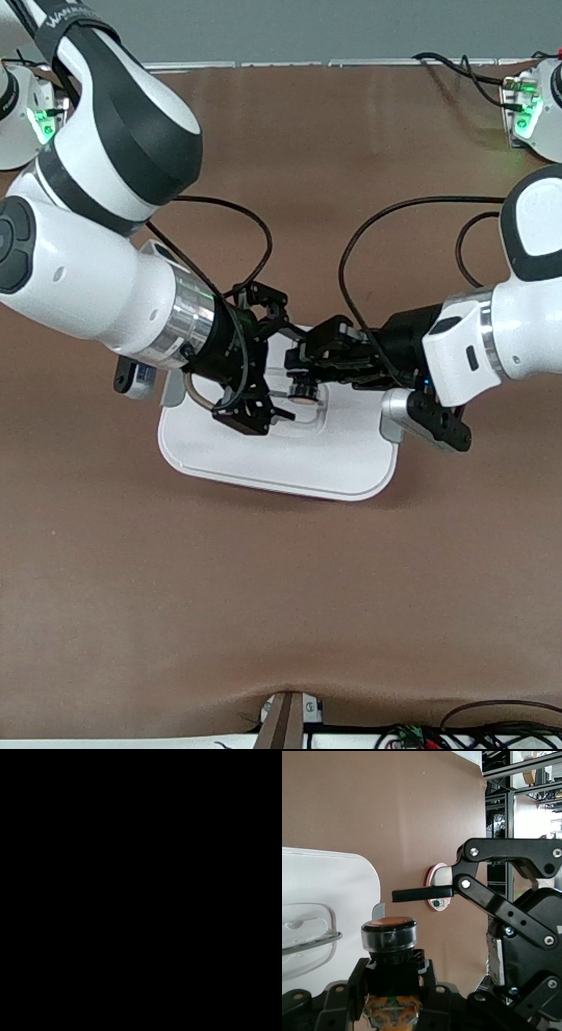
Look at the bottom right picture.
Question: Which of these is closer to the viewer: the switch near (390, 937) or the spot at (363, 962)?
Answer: the switch near (390, 937)

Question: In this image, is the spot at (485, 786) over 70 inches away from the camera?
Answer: nope

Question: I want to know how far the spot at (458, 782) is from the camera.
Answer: 980 millimetres

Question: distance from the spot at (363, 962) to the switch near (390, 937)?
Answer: 38 millimetres

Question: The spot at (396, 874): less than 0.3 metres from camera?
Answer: nope

